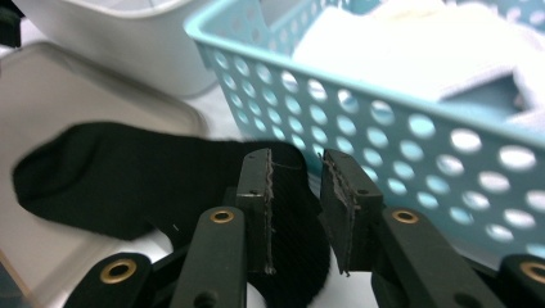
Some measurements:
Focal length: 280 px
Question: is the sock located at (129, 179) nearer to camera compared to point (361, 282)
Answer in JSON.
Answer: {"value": false}

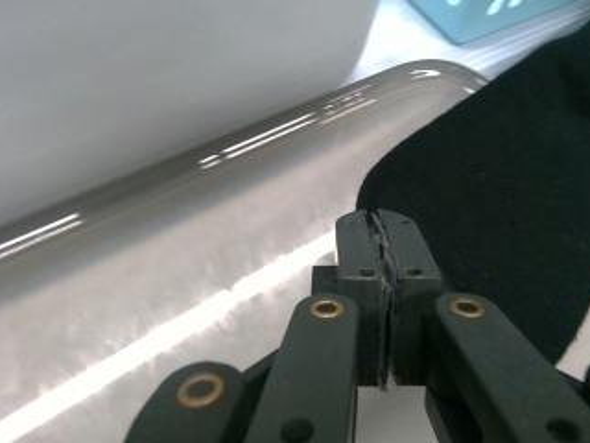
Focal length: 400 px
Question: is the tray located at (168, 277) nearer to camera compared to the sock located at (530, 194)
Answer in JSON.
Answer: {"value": true}

